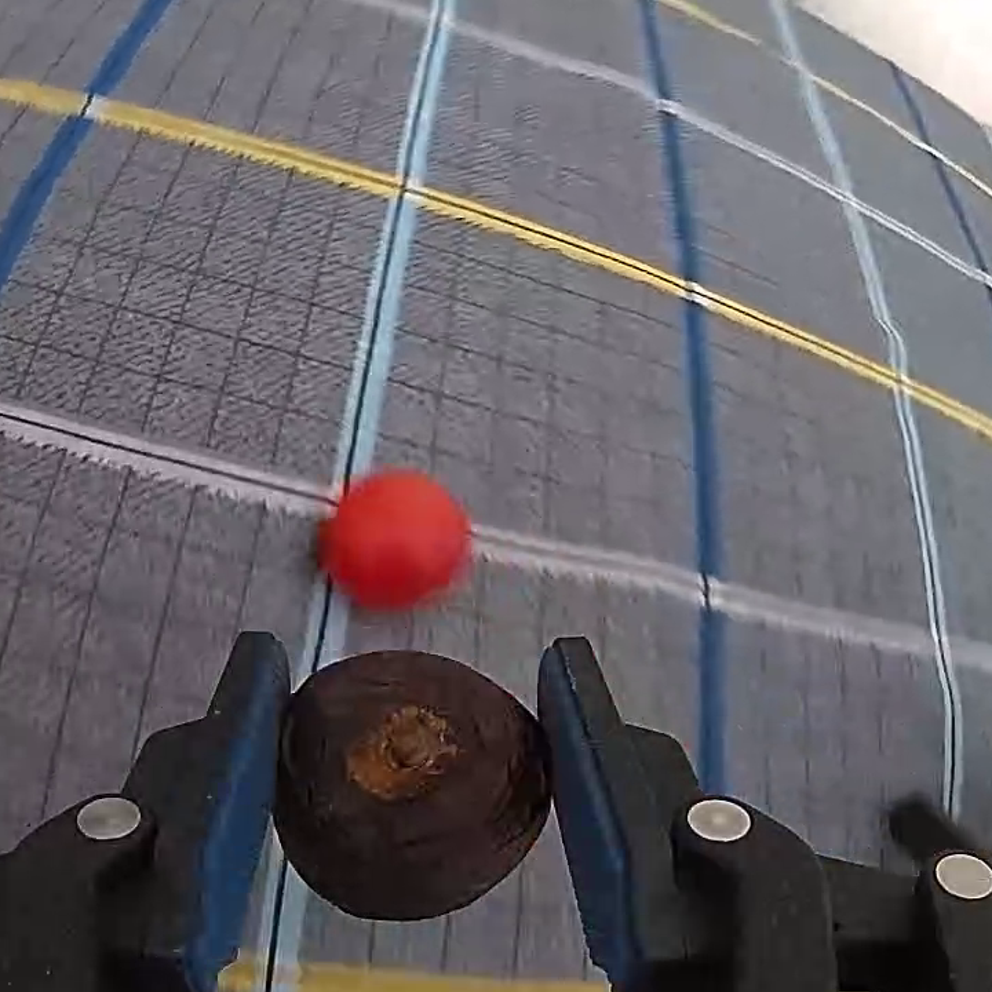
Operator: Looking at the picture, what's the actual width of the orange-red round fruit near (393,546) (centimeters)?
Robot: About 3.1 centimeters
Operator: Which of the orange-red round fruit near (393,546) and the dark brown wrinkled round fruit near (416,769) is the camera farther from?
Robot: The orange-red round fruit
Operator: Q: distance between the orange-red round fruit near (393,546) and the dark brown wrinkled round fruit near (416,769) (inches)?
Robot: About 3.2 inches
